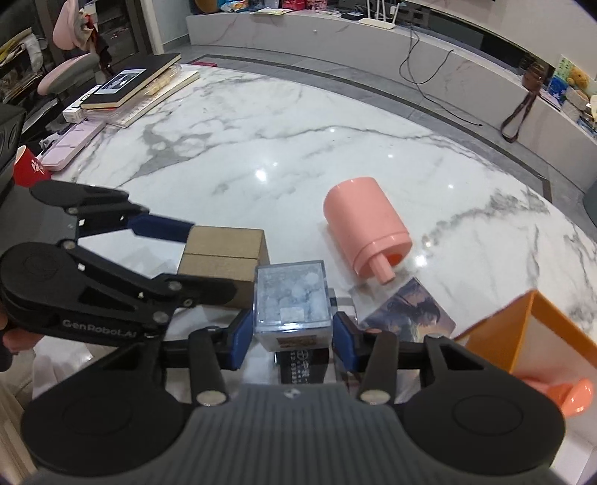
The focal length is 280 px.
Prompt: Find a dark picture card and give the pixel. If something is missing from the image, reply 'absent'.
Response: (411, 309)

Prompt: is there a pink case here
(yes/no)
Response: yes

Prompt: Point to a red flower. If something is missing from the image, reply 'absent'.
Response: absent

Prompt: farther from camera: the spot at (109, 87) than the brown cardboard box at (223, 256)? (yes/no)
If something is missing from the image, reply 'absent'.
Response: yes

